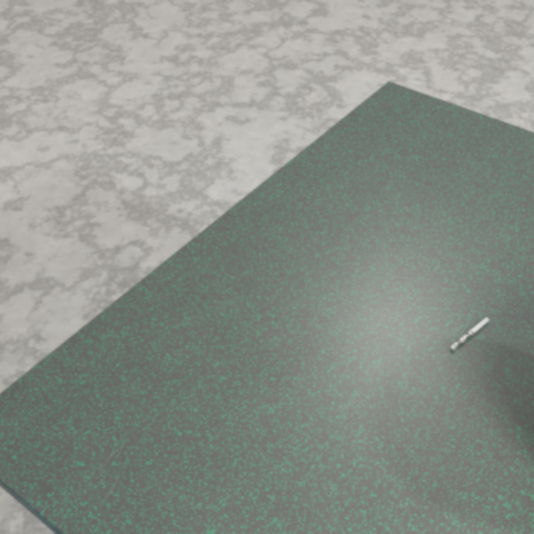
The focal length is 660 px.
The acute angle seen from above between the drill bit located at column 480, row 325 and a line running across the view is 39 degrees.
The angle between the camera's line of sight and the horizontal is 45 degrees.
